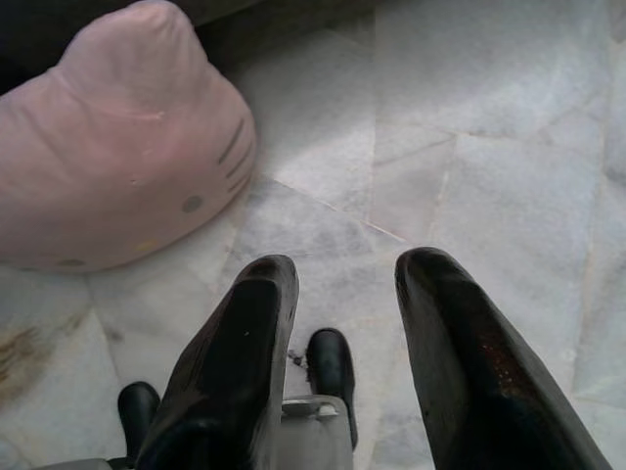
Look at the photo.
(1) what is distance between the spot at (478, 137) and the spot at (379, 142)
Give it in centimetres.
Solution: It comes to 17.0 cm.
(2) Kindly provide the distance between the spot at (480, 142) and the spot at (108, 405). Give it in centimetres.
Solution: Somewhere around 76.7 cm.
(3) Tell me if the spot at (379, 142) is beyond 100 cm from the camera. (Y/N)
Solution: N
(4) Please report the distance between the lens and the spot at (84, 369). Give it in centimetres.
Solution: The spot at (84, 369) sits about 66.6 cm away.
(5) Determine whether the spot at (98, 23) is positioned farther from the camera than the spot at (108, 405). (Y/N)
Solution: N
